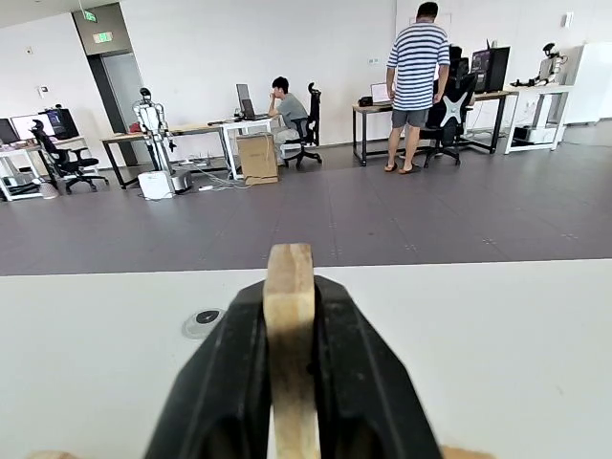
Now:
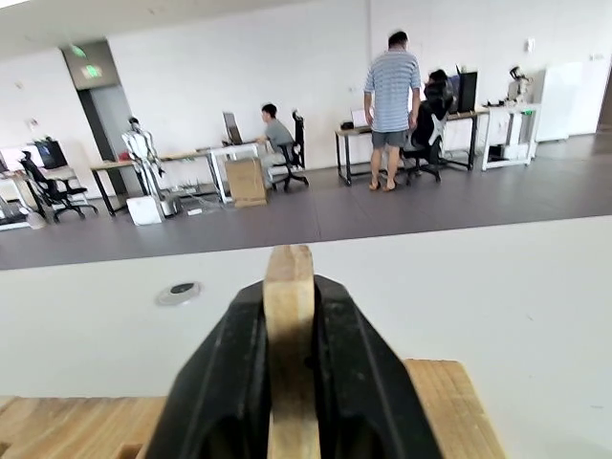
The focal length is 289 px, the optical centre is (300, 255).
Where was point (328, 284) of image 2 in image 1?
on the gripper
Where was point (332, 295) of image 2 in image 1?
on the gripper
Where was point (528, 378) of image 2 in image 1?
out of view
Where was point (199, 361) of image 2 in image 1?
on the gripper
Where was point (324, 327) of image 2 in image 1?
on the gripper
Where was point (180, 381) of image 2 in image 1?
on the gripper
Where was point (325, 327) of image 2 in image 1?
on the gripper
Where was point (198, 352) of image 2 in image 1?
on the gripper
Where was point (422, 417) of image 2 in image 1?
on the gripper
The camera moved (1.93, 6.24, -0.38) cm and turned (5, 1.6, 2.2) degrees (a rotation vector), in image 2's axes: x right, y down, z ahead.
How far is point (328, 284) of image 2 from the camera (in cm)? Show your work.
Same point in image 1: it moves with the camera, so can't triangulate
Depth ≈ 8.3 cm
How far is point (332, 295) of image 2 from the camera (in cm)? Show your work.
Same point in image 1: it moves with the camera, so can't triangulate
Depth ≈ 7.7 cm
